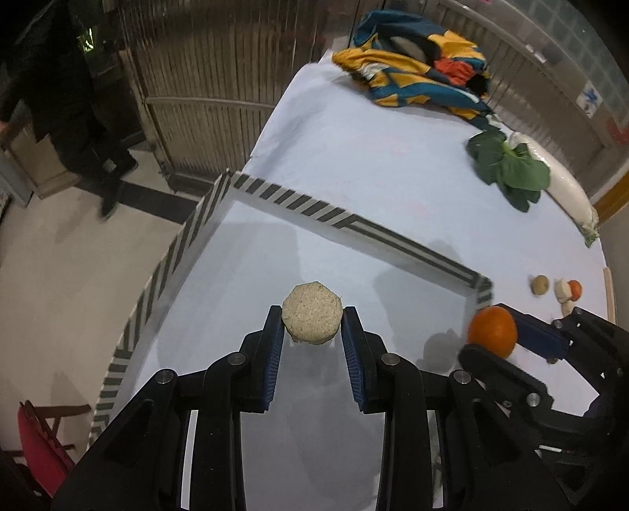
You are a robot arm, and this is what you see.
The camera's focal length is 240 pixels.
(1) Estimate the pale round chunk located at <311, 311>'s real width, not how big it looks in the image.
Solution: 28 millimetres
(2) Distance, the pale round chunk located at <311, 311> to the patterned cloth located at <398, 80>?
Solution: 333 millimetres
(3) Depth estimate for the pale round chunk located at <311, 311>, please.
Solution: 110 millimetres
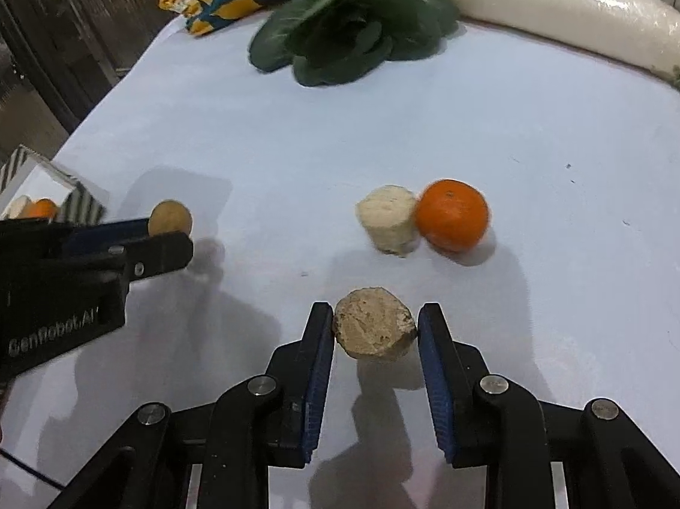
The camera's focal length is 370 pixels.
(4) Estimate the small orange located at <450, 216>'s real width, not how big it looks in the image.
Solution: 32 millimetres
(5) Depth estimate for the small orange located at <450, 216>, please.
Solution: 152 millimetres
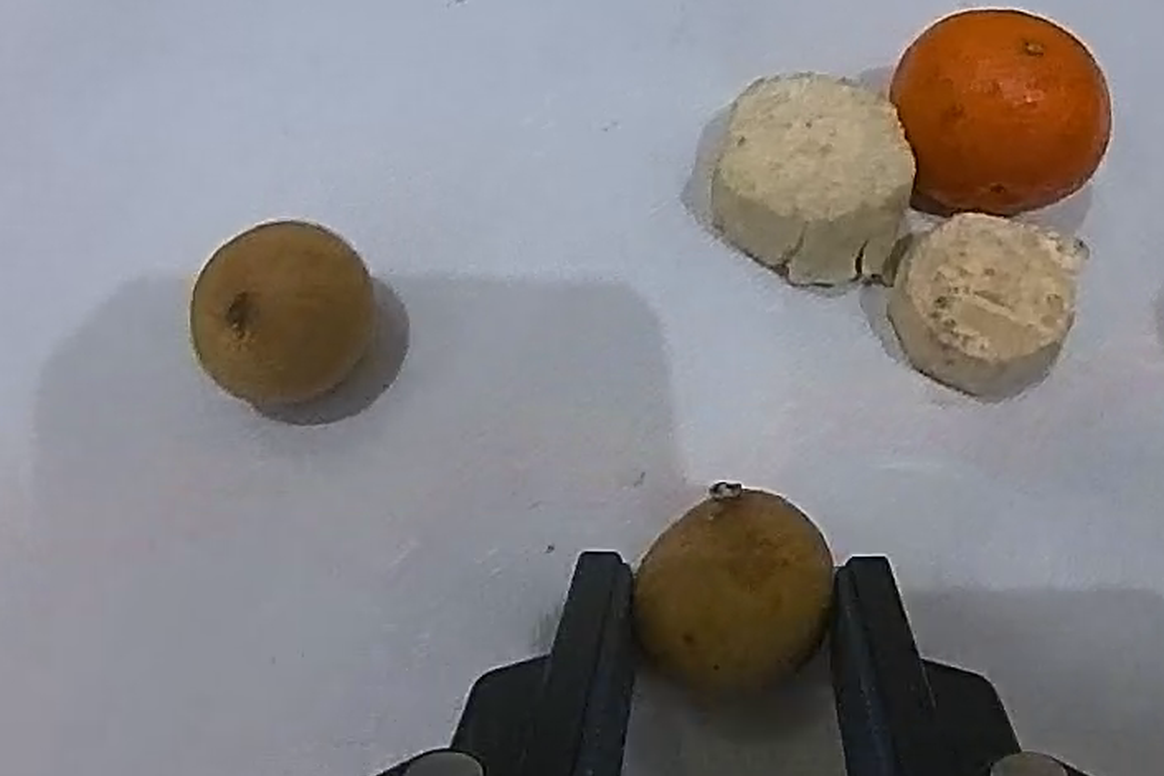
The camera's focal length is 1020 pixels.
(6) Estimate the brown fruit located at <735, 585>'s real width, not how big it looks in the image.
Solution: 24 millimetres
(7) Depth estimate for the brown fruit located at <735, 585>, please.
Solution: 111 millimetres
